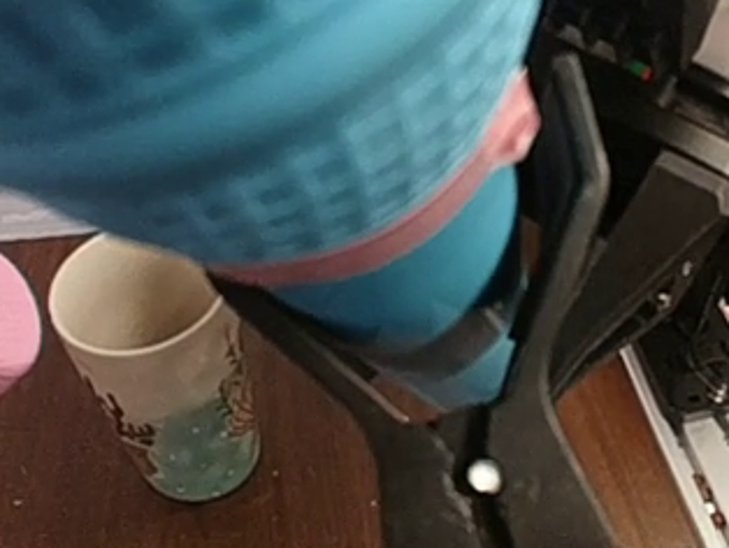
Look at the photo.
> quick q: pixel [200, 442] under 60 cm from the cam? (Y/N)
Y
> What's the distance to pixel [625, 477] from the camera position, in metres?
0.422 m
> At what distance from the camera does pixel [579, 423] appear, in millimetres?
455 mm
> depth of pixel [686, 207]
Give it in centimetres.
15.3 cm
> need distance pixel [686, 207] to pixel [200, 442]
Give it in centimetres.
30.1 cm
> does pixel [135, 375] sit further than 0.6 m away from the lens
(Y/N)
N
